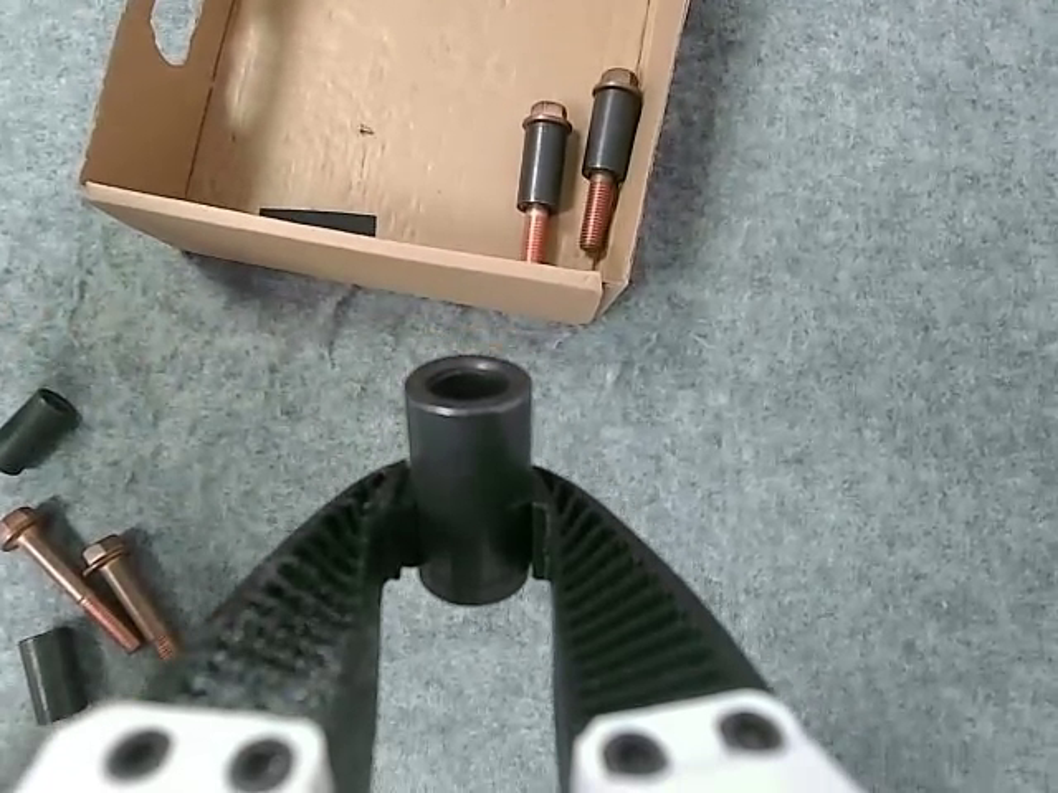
To fit around the upright black sleeve located at (470, 470), the fingers should spread 0.8 in.
Going straight from the upright black sleeve located at (470, 470) to the cardboard box located at (333, 248) covers 6.4 in.
The span of the upright black sleeve located at (470, 470) along its longest direction is 1.7 in.
